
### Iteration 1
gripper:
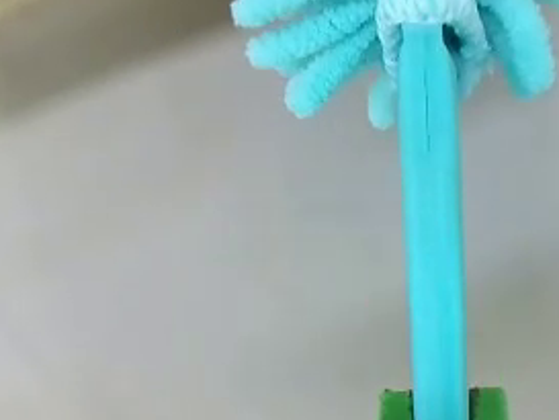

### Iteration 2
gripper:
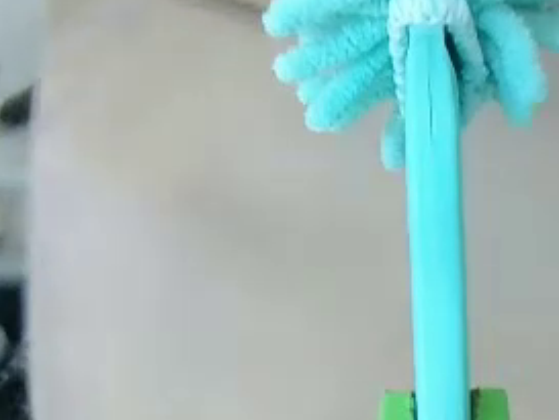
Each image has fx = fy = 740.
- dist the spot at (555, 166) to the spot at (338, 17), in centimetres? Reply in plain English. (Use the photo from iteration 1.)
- Close to 21.0 cm.
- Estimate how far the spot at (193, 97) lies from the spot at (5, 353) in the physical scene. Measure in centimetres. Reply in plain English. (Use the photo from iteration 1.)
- Just about 19.0 cm.
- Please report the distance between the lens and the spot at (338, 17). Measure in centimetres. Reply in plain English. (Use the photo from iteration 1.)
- About 13.1 cm from the camera.
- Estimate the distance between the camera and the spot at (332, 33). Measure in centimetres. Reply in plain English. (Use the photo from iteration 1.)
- Approximately 13.2 cm.
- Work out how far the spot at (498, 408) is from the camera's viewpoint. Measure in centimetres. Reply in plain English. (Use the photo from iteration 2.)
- About 12.6 cm.
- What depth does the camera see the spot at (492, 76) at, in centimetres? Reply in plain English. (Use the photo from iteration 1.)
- 31.4 cm from the camera.
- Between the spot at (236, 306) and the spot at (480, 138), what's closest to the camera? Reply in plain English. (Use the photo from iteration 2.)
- It looks like the spot at (480, 138) is nearer.
